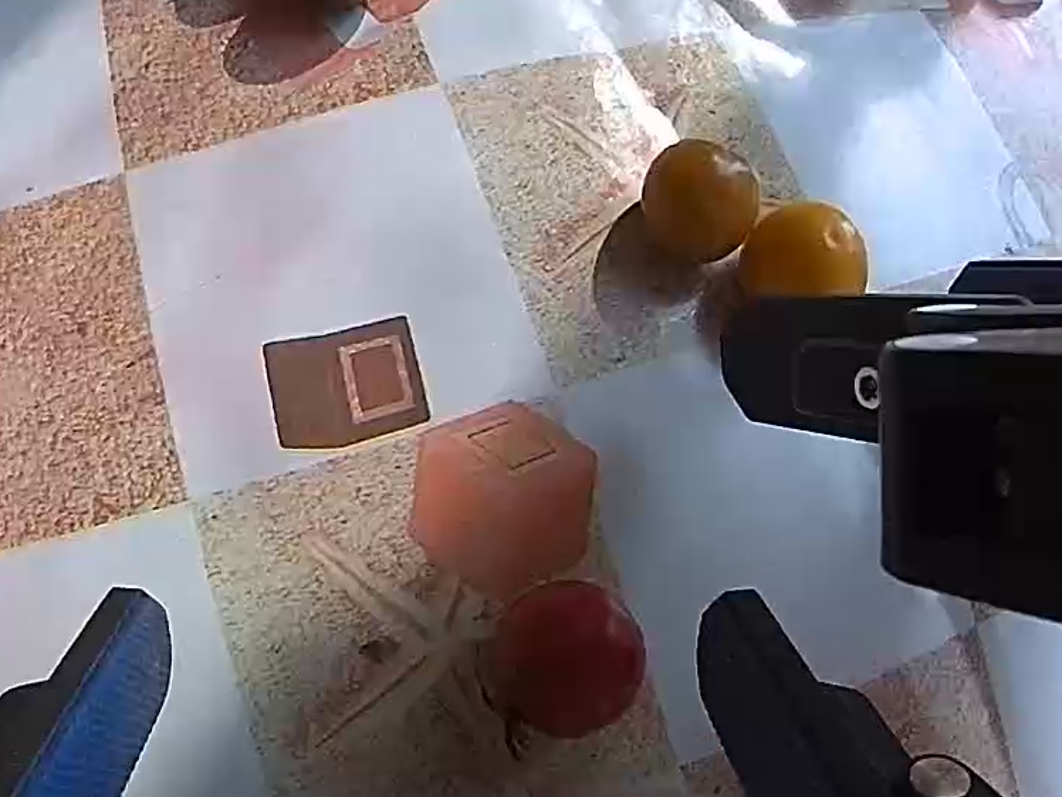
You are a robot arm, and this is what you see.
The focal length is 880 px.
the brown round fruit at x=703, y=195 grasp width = 2.0 centimeters
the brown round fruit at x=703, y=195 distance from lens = 14.1 centimeters
